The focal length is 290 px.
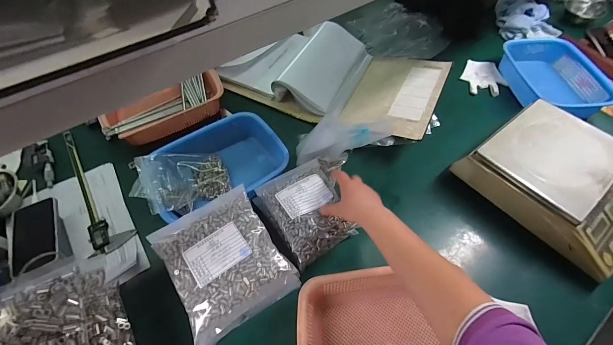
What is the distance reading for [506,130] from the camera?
2.046 ft

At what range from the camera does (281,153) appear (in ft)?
2.12

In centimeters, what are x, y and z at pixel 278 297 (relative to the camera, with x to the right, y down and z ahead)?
(-5.1, 23.0, 53.0)

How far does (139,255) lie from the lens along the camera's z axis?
0.58 metres

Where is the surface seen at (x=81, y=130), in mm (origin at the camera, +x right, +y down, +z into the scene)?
(-596, -110, 763)

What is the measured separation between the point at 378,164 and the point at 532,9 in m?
1.03

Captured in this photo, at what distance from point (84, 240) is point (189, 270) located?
27.8cm

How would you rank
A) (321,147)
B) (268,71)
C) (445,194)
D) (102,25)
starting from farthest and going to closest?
1. (268,71)
2. (445,194)
3. (321,147)
4. (102,25)

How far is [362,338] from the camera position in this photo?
50.0cm

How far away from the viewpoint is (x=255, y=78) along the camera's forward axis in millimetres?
869

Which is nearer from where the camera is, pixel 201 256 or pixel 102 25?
pixel 102 25

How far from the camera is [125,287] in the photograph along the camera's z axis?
21.67 inches

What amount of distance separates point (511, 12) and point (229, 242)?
1305mm

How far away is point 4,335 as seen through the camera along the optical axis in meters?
0.38

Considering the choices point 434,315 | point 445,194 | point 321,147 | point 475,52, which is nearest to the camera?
point 434,315

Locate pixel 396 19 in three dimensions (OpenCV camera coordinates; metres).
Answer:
(0.343, -0.586, 1.101)

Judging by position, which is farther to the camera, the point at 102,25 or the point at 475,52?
the point at 475,52

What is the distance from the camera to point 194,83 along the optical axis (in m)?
0.81

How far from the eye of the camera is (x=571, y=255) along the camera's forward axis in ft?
1.76

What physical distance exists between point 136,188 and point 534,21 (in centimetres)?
143.8

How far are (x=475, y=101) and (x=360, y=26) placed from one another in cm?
47.7

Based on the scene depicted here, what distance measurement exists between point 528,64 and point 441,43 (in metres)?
0.29

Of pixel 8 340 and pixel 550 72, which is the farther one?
pixel 550 72
